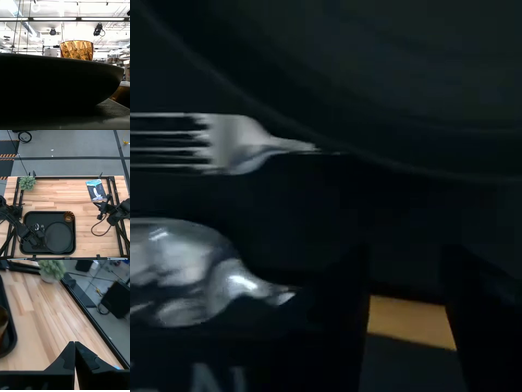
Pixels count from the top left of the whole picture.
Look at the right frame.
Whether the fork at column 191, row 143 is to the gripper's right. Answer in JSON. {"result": false}
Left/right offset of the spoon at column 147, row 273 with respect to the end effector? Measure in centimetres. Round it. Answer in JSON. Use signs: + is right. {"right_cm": -10}
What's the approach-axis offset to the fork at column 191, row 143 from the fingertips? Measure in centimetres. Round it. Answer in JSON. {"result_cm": 3}
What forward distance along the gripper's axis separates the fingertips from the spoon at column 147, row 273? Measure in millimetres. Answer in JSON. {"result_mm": 17}
